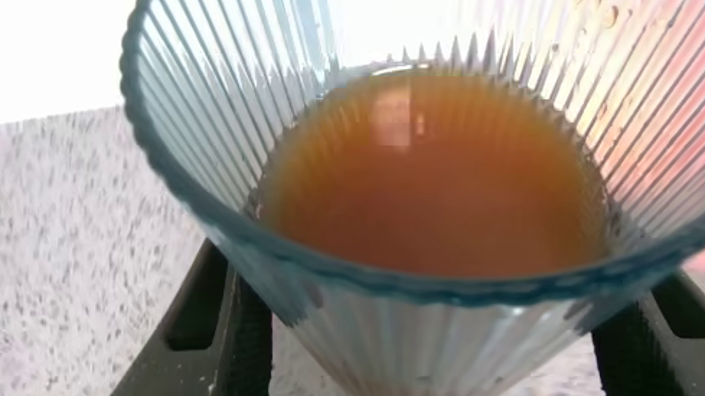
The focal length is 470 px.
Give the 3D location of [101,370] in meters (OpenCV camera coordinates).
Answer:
(-0.115, 0.080, 0.217)

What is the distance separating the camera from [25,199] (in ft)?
0.91

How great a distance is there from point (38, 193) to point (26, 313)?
0.248ft

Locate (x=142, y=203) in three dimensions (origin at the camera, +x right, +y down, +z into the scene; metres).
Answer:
(-0.117, 0.004, 0.268)

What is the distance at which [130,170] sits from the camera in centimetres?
28.3

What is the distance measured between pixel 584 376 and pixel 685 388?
0.15m

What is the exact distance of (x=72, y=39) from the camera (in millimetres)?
280

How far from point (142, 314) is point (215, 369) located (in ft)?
0.58

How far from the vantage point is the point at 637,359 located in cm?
8.0

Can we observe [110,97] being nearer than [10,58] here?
No

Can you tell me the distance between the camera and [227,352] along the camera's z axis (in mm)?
78

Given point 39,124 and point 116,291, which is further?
point 39,124

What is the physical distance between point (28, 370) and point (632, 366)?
9.79 inches

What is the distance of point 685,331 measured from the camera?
0.08 m

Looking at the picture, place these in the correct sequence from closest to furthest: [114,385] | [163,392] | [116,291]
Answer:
[163,392], [114,385], [116,291]

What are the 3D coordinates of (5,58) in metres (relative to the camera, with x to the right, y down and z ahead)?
(-0.200, -0.080, 0.284)

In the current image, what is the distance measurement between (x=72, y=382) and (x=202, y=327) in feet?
0.57

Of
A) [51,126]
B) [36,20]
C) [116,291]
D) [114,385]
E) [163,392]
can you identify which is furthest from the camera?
[51,126]

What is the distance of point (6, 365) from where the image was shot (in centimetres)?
22.2

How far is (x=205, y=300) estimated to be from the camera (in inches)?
3.49

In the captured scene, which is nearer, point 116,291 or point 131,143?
point 116,291

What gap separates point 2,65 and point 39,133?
42 mm

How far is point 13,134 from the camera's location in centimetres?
30.8
